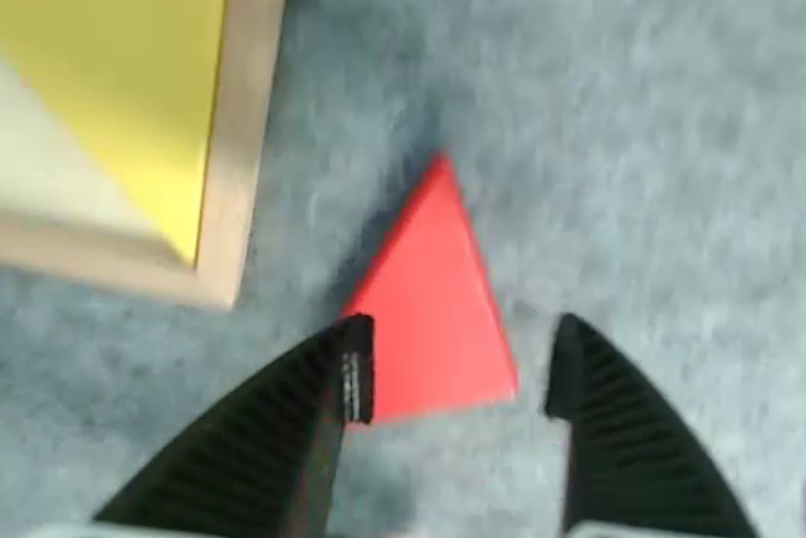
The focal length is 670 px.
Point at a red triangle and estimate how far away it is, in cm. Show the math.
Pixel: (442, 353)
Edges: (345, 311), (484, 274)
Size in the image = sqrt((484 - 345)**2 + (311 - 274)**2) = 144 px
Real size ~ 3.6 cm
Depth = focal length * real size / size in the image = 670 * 3.6 / 144 = 16.8 cm
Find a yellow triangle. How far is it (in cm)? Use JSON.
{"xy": [105, 17], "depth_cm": 12.8}
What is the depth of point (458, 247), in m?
0.153
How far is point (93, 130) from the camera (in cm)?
13.8
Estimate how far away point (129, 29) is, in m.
0.129
